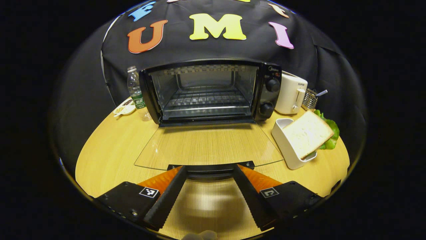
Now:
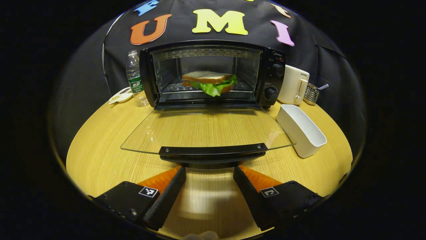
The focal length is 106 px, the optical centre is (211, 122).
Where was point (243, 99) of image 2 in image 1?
[240, 115]
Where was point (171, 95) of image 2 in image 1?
[173, 113]
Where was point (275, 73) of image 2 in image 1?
[271, 90]
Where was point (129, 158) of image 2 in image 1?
[141, 171]
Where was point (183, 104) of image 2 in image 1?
[185, 121]
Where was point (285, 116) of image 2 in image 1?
[278, 131]
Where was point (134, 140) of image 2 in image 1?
[144, 156]
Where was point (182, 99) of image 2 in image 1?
[183, 117]
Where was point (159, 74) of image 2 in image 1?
[160, 93]
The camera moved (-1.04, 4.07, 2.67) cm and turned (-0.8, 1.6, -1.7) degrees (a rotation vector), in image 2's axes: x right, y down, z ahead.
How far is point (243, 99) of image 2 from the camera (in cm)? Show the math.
Match in image 1: (240, 115)
Lens distortion: too large to triangulate
Depth by eye ≈ 24.7 cm
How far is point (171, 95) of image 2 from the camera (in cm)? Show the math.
Match in image 1: (173, 113)
Lens distortion: too large to triangulate
Depth by eye ≈ 24.4 cm
